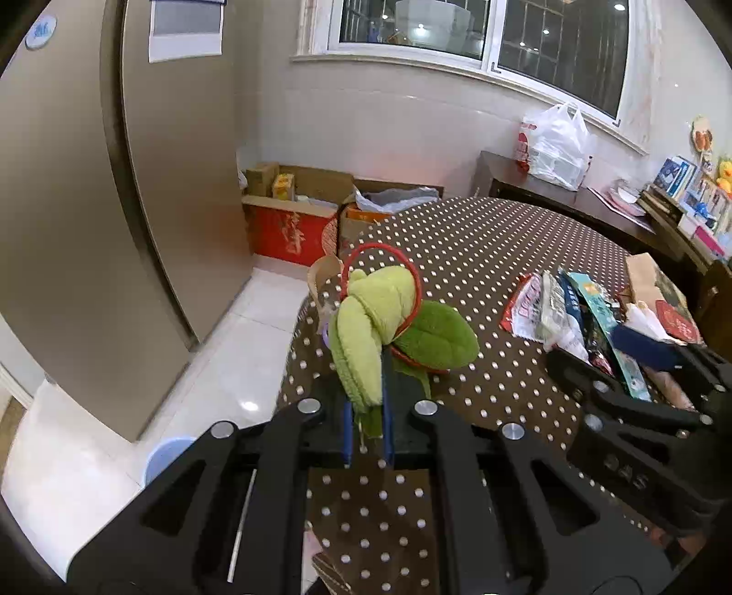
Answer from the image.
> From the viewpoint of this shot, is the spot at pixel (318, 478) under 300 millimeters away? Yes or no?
Yes.
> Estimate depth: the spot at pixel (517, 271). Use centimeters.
About 24.5 centimeters.
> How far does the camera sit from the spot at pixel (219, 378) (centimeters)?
About 81.1 centimeters.
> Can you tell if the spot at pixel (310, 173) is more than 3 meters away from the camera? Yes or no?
No.
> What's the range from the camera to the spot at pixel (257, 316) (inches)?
About 40.6 inches.
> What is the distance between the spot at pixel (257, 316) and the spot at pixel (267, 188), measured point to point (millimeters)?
About 541 millimeters.
